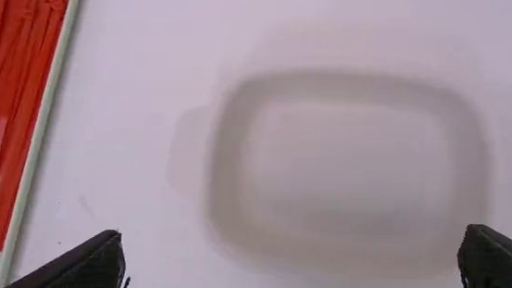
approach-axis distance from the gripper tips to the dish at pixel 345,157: 6.5 in
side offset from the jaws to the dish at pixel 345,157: right 1.6 in
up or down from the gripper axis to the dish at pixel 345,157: down
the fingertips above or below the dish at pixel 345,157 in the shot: below
